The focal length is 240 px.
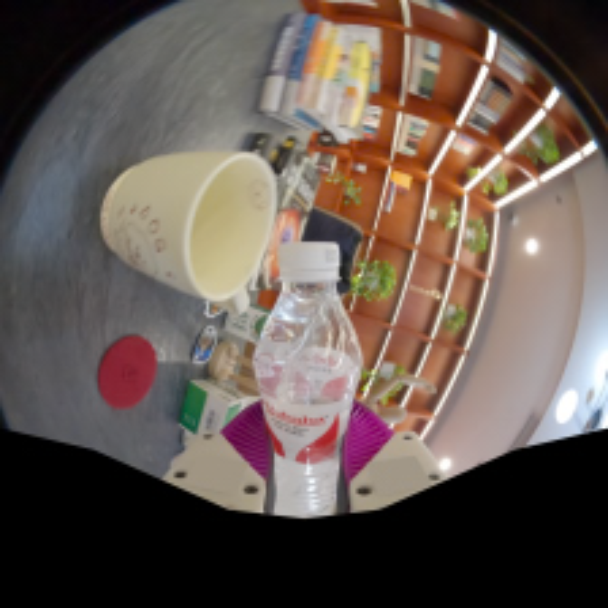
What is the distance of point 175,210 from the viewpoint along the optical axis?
3.37 inches

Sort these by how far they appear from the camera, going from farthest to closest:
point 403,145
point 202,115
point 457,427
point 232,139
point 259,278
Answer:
point 457,427 → point 403,145 → point 259,278 → point 232,139 → point 202,115

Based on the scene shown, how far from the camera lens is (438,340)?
81.13 inches

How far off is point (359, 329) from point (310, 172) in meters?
2.044

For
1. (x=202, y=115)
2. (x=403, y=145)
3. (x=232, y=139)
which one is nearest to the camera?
(x=202, y=115)

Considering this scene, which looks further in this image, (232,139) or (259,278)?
(259,278)

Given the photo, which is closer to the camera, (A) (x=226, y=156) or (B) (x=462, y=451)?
(A) (x=226, y=156)

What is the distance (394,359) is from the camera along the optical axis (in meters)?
2.263

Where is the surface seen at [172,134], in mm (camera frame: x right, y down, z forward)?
(-118, -150, 143)

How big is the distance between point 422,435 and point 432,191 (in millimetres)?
2661

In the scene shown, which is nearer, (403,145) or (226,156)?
(226,156)

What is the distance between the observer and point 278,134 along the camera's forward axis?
1.015 feet

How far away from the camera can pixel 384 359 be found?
2287 millimetres

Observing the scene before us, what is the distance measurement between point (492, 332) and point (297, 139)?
2541 mm

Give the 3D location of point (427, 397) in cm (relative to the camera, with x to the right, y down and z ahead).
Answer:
(136.5, 105.1, 223.7)

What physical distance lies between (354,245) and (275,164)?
0.693 m

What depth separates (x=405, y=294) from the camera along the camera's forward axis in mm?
2172

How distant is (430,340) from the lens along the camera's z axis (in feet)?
6.667

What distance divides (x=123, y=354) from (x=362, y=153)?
247.8 cm

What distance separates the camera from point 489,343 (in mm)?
1841

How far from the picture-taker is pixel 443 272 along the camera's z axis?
81.83 inches

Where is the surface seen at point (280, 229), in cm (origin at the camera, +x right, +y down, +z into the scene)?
(-3.7, -11.3, 35.1)

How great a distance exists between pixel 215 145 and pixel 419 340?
2411mm
